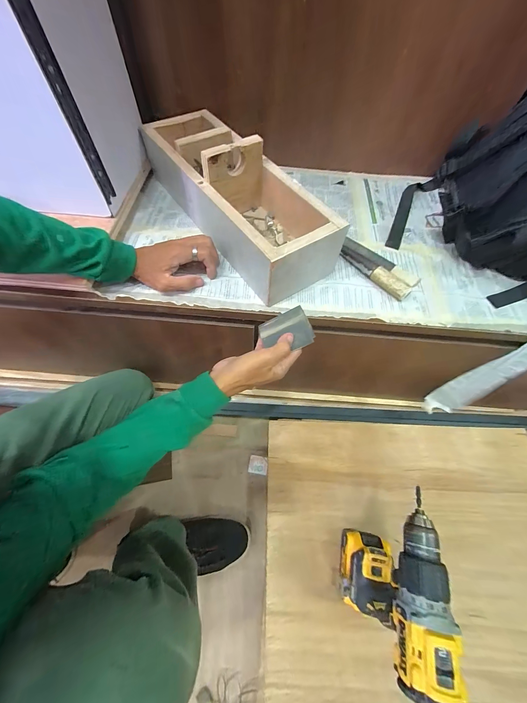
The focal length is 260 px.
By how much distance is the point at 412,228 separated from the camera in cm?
52.3

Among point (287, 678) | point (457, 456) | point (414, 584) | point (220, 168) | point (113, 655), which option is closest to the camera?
point (113, 655)

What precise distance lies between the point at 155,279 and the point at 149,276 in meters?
0.01

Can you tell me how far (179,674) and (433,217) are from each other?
2.445 feet

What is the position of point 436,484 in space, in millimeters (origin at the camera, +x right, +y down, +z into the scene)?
(384, 296, 581)

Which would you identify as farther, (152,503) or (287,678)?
(152,503)

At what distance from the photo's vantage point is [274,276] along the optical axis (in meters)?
0.36

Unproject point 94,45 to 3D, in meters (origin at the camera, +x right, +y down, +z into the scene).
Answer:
(-0.266, -0.483, 0.413)

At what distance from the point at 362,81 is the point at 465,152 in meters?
0.27

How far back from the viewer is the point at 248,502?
2.051 feet

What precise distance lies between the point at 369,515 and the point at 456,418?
329 mm

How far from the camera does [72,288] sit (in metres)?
0.38

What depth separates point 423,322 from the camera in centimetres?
41.8

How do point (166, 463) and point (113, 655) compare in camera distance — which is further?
point (166, 463)

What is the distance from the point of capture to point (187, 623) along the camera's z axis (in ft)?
0.67

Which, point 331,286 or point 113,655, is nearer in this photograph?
point 113,655

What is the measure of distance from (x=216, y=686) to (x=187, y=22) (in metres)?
1.21

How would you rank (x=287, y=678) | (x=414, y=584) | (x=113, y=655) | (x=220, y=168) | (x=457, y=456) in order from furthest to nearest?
(x=457, y=456) → (x=287, y=678) → (x=220, y=168) → (x=414, y=584) → (x=113, y=655)

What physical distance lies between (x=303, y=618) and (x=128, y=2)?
3.625 ft

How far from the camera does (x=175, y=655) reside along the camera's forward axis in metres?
0.18

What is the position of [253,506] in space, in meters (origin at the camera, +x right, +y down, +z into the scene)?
(-0.023, 0.367, 0.620)

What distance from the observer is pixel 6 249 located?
0.984 ft

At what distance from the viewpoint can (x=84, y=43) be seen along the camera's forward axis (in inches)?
16.15
